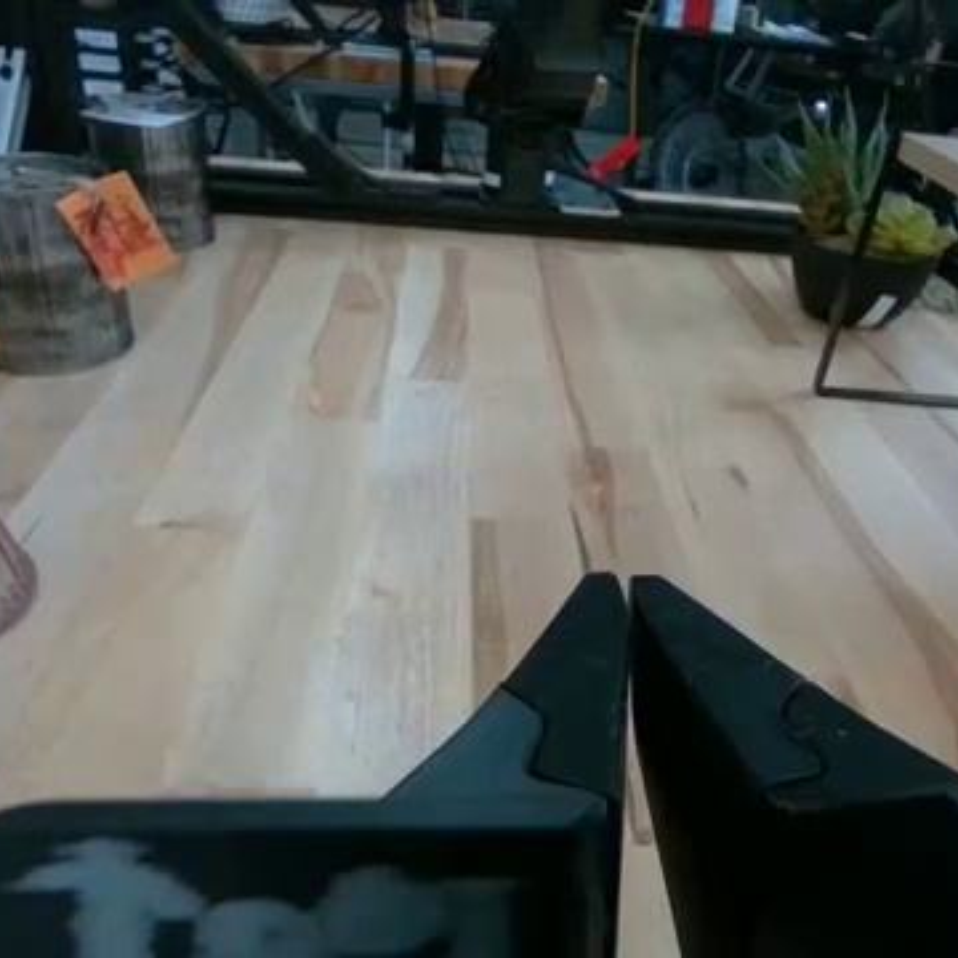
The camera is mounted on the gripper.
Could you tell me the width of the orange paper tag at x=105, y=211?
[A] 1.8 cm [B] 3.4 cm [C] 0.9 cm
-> B
